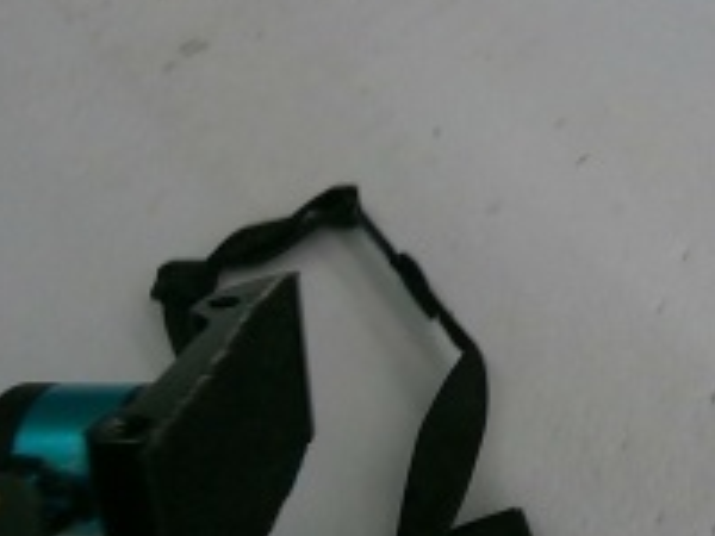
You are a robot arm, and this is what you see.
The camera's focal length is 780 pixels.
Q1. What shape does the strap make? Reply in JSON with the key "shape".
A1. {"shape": "loop"}

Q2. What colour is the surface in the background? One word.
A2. Grey

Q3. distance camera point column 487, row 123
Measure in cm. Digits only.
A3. 23.9

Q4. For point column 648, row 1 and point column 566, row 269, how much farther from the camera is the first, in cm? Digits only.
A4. 5.0

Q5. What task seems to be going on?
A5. Possibly reaching for a strap

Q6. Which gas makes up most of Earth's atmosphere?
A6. Nitrogen

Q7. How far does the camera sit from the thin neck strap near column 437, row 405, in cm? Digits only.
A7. 19.3

